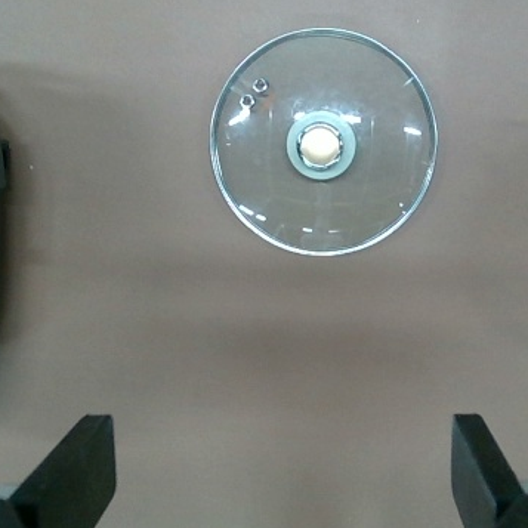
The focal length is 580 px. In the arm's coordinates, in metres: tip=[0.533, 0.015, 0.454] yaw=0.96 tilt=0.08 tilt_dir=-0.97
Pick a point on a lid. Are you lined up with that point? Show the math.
Lid: at (324, 133)
Where the gripper would land: (324, 197)
Error right in the image ≈ 0.003 m
Error up in the image ≈ 0.069 m
Image right, in the arm's axes = (cos(yaw), sin(yaw)) = (cos(0.96), sin(0.96)) = (0.574, 0.819)
Image up, in the arm's axes = (-sin(yaw), cos(yaw)) = (-0.819, 0.574)
Move = error right × image right + error up × image up = 0.003 × (0.574, 0.819) + 0.069 × (-0.819, 0.574) = (-0.055, 0.042) m
New position = tip + move = (0.533, 0.015) + (-0.055, 0.042) = (0.478, 0.057) m
Length of the move = √((-0.055)² + 0.042²) = 0.069 m
Lined up (within 0.02 m)? 0.069 ≥ 0.02, so no
